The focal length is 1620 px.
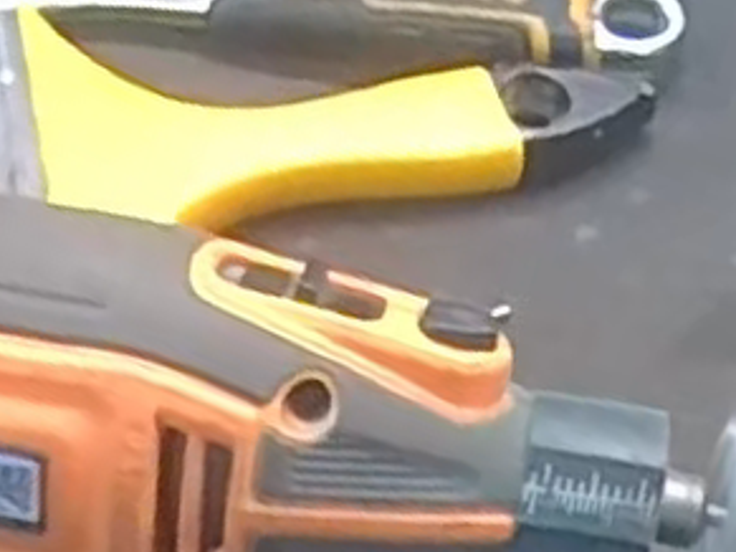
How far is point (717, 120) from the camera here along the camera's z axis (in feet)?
1.262

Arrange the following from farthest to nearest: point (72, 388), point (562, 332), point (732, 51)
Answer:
1. point (732, 51)
2. point (562, 332)
3. point (72, 388)

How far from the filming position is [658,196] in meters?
0.373

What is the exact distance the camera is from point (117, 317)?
0.666 feet

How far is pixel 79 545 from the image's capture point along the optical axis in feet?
0.684

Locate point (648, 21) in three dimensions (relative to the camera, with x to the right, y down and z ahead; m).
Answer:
(0.067, -0.060, 0.391)

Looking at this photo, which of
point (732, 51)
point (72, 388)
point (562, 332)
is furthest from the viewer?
point (732, 51)

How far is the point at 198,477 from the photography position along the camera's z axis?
0.673 feet

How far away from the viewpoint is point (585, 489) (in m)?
0.208

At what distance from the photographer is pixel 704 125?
384mm

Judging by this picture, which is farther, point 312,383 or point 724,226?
point 724,226

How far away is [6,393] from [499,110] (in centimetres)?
18.9

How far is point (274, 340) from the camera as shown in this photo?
20.6 centimetres

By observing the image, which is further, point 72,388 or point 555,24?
point 555,24

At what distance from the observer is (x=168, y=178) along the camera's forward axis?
352 mm

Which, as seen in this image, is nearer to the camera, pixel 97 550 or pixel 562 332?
pixel 97 550

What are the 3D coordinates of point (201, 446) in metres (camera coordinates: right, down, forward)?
(-0.021, 0.022, 0.204)

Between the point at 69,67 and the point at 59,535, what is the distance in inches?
7.17

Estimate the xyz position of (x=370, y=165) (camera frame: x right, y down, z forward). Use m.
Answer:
(0.001, -0.024, 0.359)

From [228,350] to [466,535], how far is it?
0.129 feet

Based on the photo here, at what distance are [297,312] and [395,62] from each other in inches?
6.95

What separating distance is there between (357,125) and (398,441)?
16.7 cm

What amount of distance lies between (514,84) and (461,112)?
0.016 m
